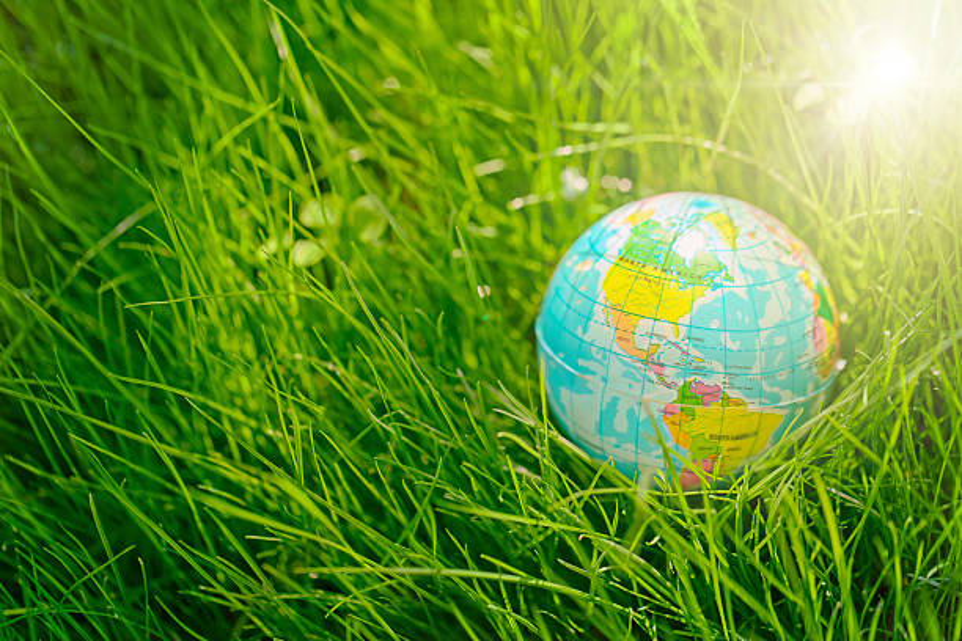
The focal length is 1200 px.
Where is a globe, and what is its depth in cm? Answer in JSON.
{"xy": [686, 335], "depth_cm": 39.2}
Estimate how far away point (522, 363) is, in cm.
47.4
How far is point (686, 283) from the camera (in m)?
0.396
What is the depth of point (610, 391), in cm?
40.3
